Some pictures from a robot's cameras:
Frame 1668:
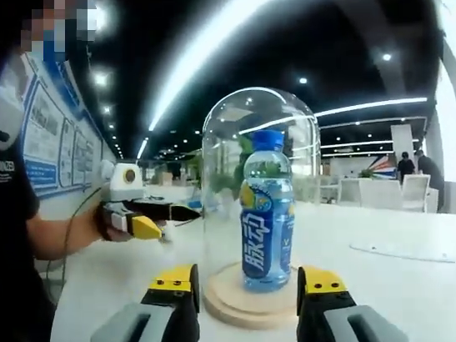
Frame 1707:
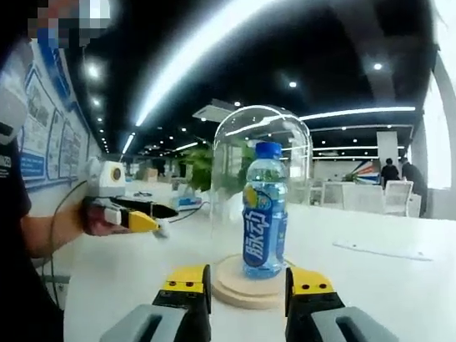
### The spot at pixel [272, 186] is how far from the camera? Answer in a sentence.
The depth is 23.2 centimetres.

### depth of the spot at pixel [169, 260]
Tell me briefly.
About 30.5 centimetres from the camera.

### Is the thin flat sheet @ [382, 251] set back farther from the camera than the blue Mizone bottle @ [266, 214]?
yes

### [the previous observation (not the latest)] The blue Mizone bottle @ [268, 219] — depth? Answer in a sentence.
Its depth is about 18.7 centimetres.

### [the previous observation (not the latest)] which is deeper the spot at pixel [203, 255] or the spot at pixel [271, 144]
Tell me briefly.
The spot at pixel [203, 255], I'd say.

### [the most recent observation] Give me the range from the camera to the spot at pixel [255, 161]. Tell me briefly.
About 25.4 centimetres.

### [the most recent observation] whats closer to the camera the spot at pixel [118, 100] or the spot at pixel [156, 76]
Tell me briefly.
the spot at pixel [156, 76]

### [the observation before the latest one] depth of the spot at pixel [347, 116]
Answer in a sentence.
That's 352.7 centimetres.

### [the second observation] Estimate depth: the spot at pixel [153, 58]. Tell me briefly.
About 233.6 centimetres.

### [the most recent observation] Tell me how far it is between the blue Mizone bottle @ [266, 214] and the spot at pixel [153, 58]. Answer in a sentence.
They're about 316.5 centimetres apart.

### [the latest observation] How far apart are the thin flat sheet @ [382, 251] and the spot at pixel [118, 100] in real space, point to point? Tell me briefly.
Looks like 480.4 centimetres.

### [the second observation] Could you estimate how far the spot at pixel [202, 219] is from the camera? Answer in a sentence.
The camera is 66.5 centimetres from the spot at pixel [202, 219].

